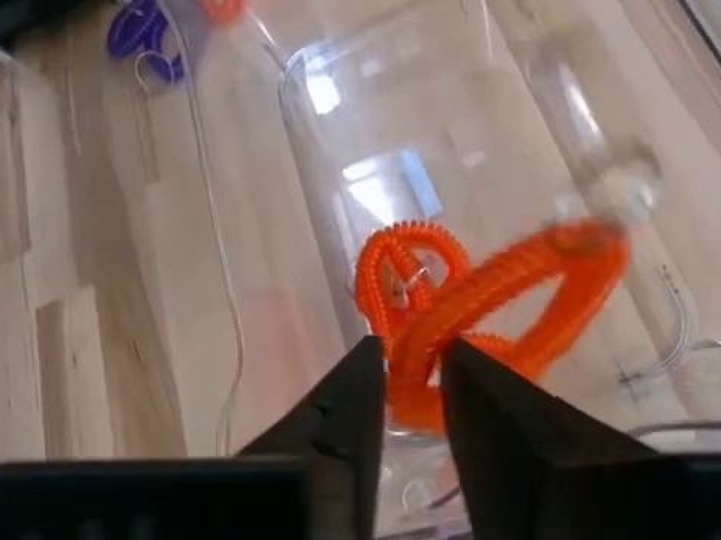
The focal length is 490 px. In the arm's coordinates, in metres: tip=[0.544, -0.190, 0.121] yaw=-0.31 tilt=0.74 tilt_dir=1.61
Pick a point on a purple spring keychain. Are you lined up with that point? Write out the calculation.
Purple spring keychain: pixel (138, 29)
Going straight down, the gripper lands at: (467, 395)
Gap right in the picture ≈ -0.199 m
Gap up in the picture ≈ 0.240 m
Picture right, in the arm's axes = (cos(yaw), sin(yaw)) = (cos(-0.31), sin(-0.31)) = (0.952, -0.305)
Picture up, in the arm's axes = (-sin(yaw), cos(yaw)) = (0.305, 0.952)
Move = gap right × picture right + gap up × picture up = -0.199 × (0.952, -0.305) + 0.240 × (0.305, 0.952) = (-0.116, 0.289) m
Goal = tip + move = (0.544, -0.190) + (-0.116, 0.289) = (0.428, 0.099) m
Distance to move = √((-0.116)² + 0.289²) = 0.311 m
Lined up (within 0.02 m)? 0.311 ≥ 0.02, so no
